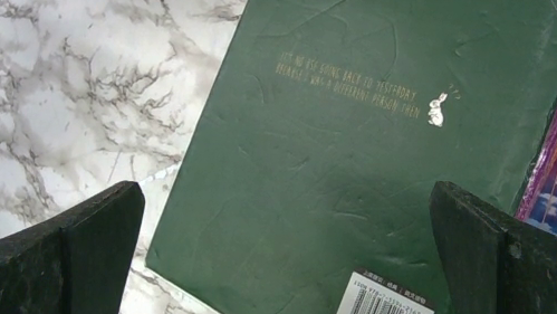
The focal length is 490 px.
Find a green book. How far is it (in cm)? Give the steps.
Position in the image: (385, 93)
Edges: (228, 52), (532, 167)
Size in pixels = √((532 - 228)² + (167 - 52)²) = 325 px
Physical size ≈ 14.8 cm
Distance from the camera = focal length × physical size / size in pixels = 490 × 14.8 / 325 = 22.3 cm
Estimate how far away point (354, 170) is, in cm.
20.5
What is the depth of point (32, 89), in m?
0.505
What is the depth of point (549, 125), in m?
0.181
